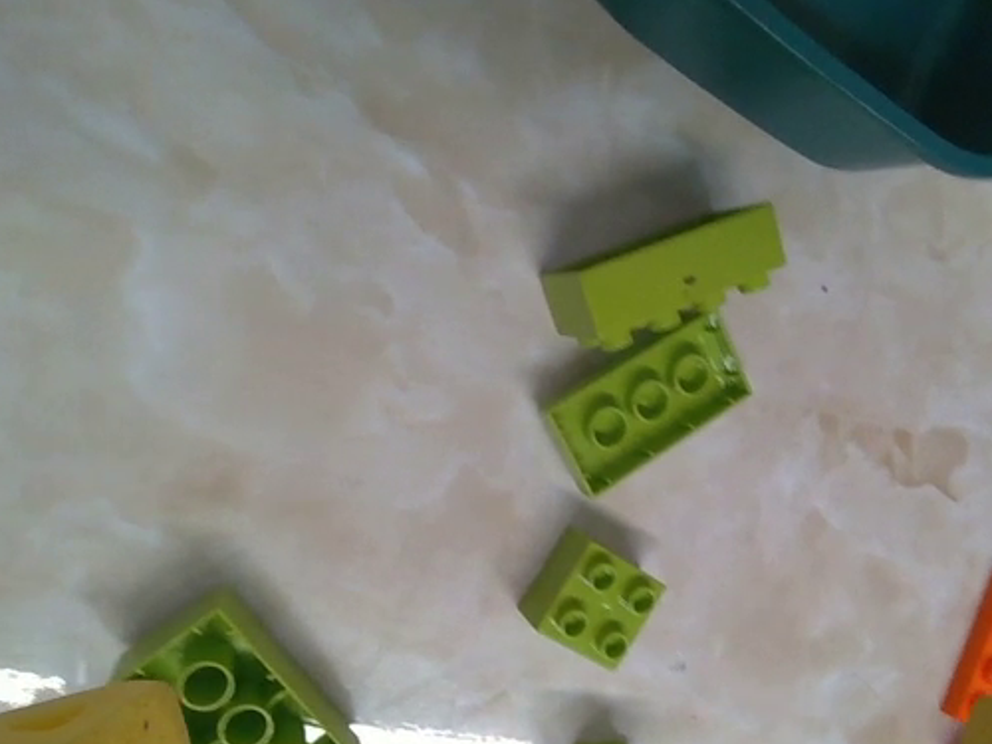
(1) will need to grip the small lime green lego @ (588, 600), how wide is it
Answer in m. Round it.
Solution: It's about 0.03 meters across.
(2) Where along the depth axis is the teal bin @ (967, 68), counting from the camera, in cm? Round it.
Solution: I'd say 26 centimeters.
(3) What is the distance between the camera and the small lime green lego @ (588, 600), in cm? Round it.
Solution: About 24 centimeters from the camera.
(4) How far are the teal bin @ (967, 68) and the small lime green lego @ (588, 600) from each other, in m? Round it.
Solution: Somewhere around 0.21 meters.
